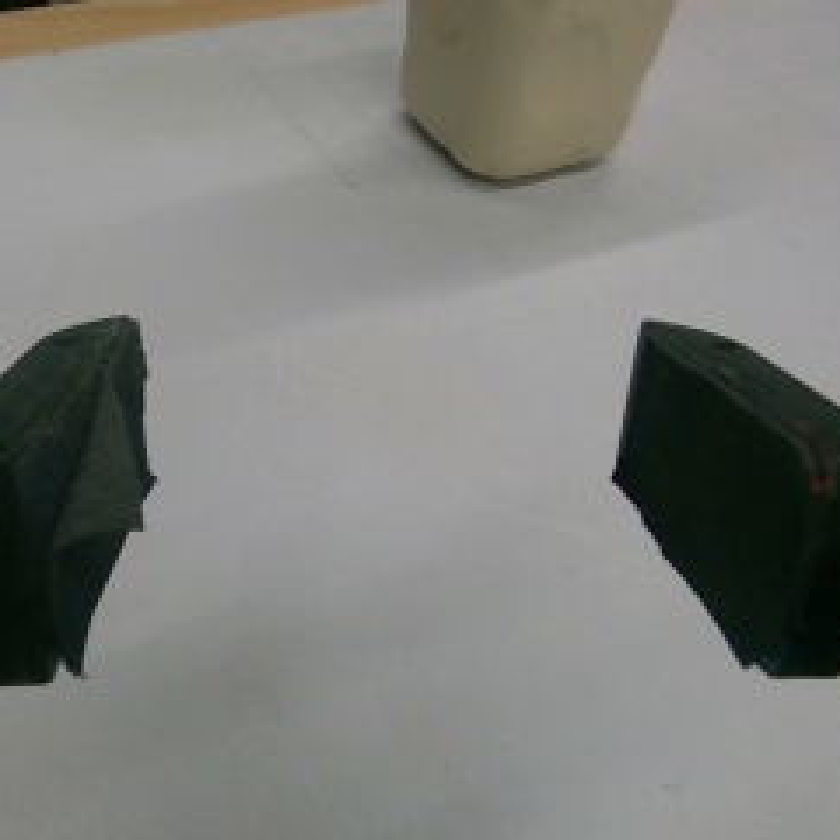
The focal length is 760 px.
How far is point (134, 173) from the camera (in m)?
0.30
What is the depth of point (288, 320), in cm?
25.4
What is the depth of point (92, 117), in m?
0.33
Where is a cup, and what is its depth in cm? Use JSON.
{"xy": [533, 78], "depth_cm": 27.2}
